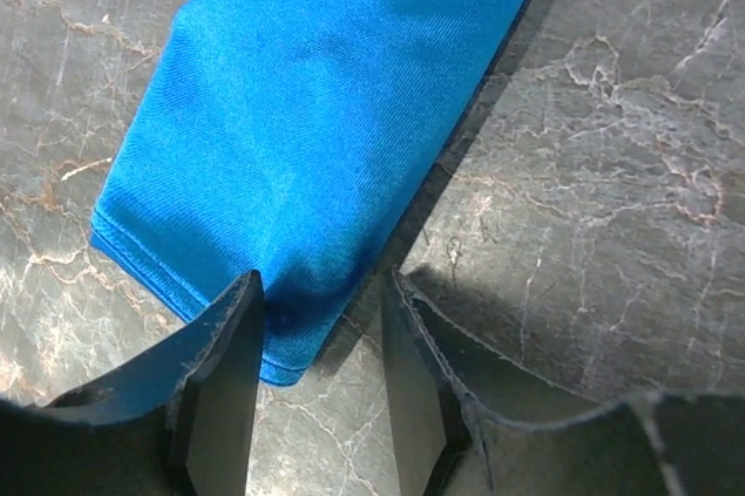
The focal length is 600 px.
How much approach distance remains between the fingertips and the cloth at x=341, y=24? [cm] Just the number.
4.1

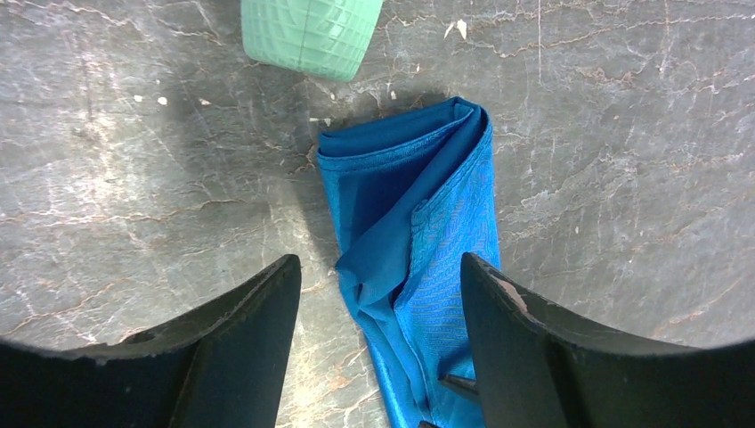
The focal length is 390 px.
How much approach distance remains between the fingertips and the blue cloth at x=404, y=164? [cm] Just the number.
4.0

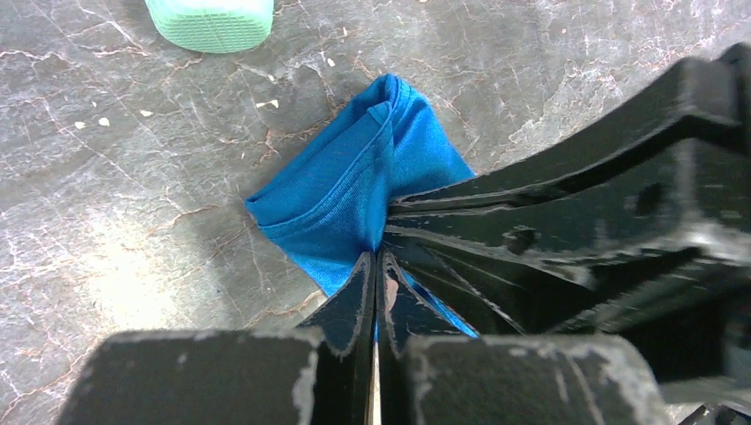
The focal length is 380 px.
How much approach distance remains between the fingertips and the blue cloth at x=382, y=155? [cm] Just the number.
3.7

